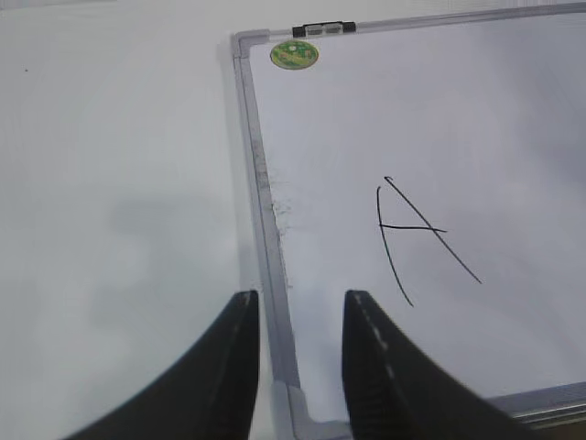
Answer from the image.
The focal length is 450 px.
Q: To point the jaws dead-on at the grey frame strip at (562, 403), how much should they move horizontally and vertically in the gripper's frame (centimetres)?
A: 16.4 centimeters to the right, 14.1 centimeters down
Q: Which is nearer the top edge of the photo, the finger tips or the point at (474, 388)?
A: the finger tips
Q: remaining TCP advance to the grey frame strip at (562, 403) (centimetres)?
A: 12.1 centimeters
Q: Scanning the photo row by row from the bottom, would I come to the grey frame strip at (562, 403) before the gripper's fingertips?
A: yes
